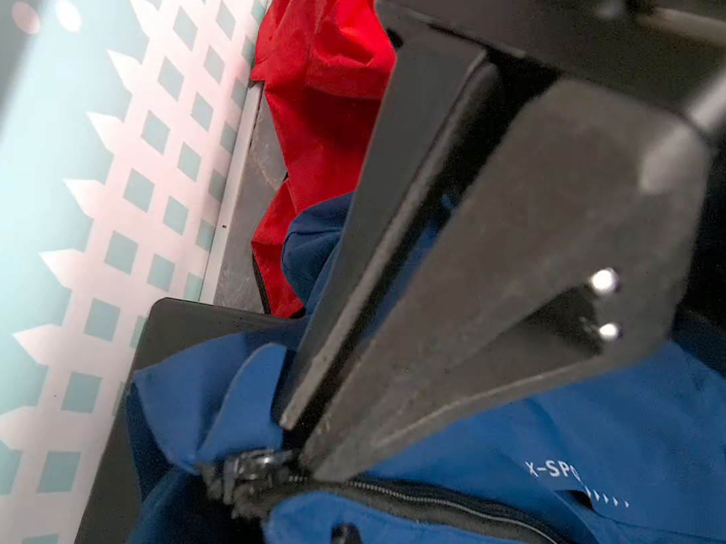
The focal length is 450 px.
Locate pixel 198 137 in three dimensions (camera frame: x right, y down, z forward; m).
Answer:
(-0.184, -0.138, 0.490)

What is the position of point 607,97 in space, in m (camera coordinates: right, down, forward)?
(0.031, -0.021, 0.062)

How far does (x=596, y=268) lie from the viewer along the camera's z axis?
6.5 centimetres

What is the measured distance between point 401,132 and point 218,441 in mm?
66

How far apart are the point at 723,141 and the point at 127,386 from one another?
0.443 metres

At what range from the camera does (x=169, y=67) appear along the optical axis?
17.79 inches

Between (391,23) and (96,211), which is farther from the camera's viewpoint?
(96,211)

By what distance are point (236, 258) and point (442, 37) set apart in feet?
1.335

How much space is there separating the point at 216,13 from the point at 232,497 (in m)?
0.562

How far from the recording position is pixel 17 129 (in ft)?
1.023

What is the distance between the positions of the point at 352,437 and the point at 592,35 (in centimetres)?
7.0

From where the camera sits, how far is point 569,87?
6.5cm

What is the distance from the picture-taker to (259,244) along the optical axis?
42.7 cm

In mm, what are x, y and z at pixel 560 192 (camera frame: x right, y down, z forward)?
(26, -10, 63)

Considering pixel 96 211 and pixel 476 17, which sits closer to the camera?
pixel 476 17

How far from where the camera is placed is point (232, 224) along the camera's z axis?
49.3 cm

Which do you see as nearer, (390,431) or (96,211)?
(390,431)

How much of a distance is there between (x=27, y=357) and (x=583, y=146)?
0.386 meters

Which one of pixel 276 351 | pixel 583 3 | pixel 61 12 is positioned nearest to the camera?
pixel 583 3

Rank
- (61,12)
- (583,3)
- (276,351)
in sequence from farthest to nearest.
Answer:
(61,12)
(276,351)
(583,3)

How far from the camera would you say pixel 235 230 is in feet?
1.562

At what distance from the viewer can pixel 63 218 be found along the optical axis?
0.342m

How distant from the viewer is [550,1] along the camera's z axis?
0.245 ft
